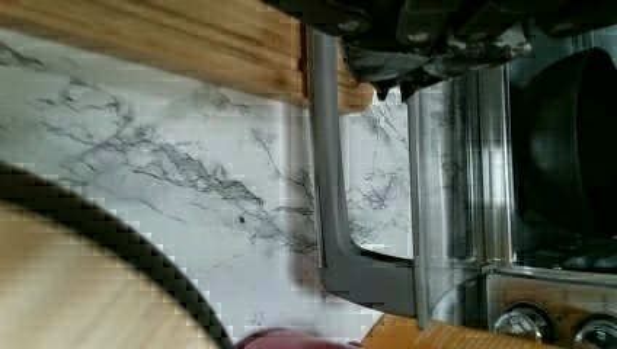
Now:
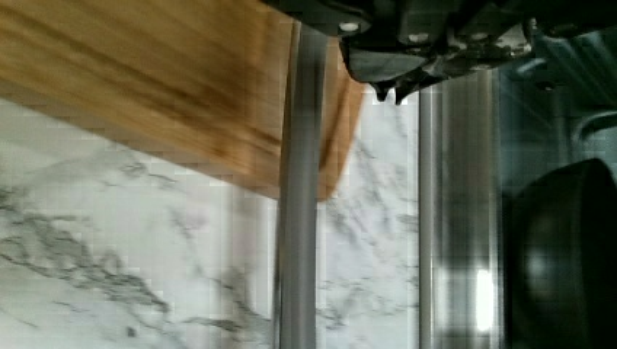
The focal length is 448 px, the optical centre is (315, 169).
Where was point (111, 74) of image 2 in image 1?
[199, 31]
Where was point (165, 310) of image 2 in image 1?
[260, 203]
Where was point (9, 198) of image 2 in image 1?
[145, 134]
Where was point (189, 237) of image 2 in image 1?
[267, 149]
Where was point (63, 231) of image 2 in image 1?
[184, 153]
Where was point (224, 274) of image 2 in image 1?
[296, 174]
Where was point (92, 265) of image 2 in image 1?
[207, 175]
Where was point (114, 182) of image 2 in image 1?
[210, 114]
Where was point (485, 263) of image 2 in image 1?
[498, 146]
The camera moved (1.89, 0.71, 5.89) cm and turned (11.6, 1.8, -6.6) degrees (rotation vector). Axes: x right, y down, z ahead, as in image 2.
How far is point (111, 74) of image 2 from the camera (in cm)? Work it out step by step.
Match in image 1: (199, 31)
Lens distortion: small
Corrected for the turn = (199, 31) rotated by (-11.6, -1.8, 6.6) degrees = (200, 112)
Shift in x = 200 - 111 = 89 px
Pixels from centre = 200 - 315 = -115 px
Depth = (focal length × move right - pixels from centre × move ahead) / shift = (448 × 1.89 - (-115) × 5.89) / 89 = (846.72 - (-677.35)) / 89 = 1524.07 / 89 = 17.1 cm
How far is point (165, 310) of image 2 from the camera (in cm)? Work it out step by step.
Match in image 1: (260, 203)
Lens distortion: small
Corrected for the turn = (260, 203) rotated by (-11.6, -1.8, 6.6) degrees = (234, 289)
Shift in x = 234 - 165 = 69 px
Pixels from centre = 234 - 315 = -81 px
Depth = (focal length × move right - pixels from centre × move ahead) / shift = (448 × 1.89 - (-81) × 5.89) / 69 = (846.72 - (-477.09)) / 69 = 1323.81 / 69 = 19.2 cm
